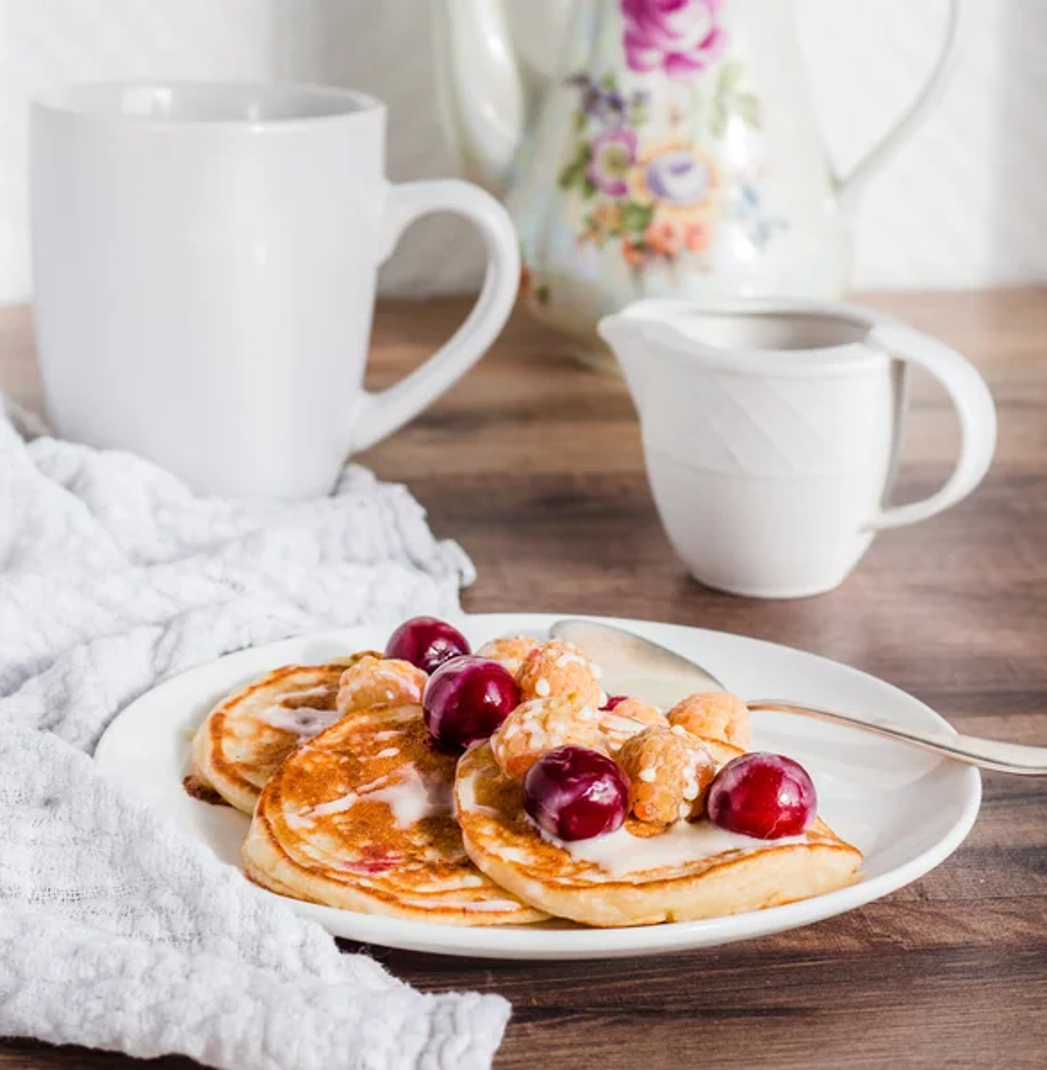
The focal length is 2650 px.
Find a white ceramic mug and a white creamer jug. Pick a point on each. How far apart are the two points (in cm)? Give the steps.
White ceramic mug: at (232, 277), depth ≈ 74.2 cm
White creamer jug: at (785, 432), depth ≈ 71.4 cm
Gap across the image ≈ 15.9 cm
Depth gap = 74.2 - 71.4 = 2.8 cm
Total distance = √(gap across the image² + depth gap²) = √(15.9² + 2.8²) = 16.1 cm
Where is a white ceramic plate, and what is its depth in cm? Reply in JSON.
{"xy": [839, 764], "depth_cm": 61.3}
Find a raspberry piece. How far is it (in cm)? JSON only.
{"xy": [544, 732], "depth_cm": 55.7}
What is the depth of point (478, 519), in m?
0.80
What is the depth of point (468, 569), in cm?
74.2
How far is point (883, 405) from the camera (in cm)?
72.2
